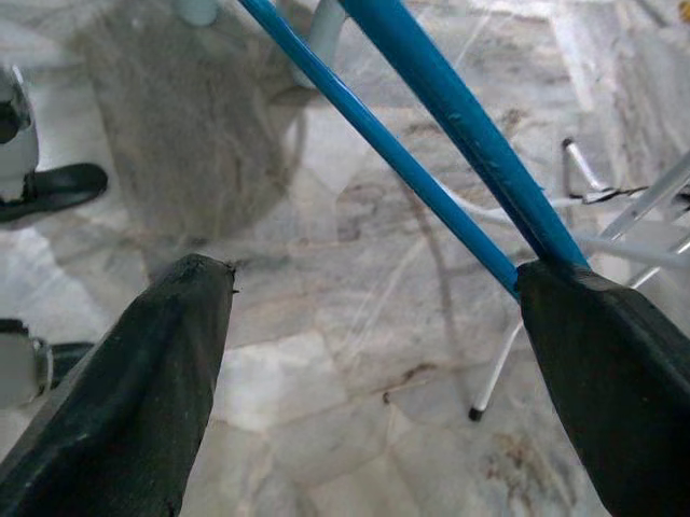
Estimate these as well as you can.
the point at (527, 114) to the point at (363, 500) depth separation:
14 inches.
sensor-to-bars at pixel (453, 109) distance:
3 inches.
the point at (123, 93) range from camera:
32 inches.
depth of the point at (116, 270):
30 inches.
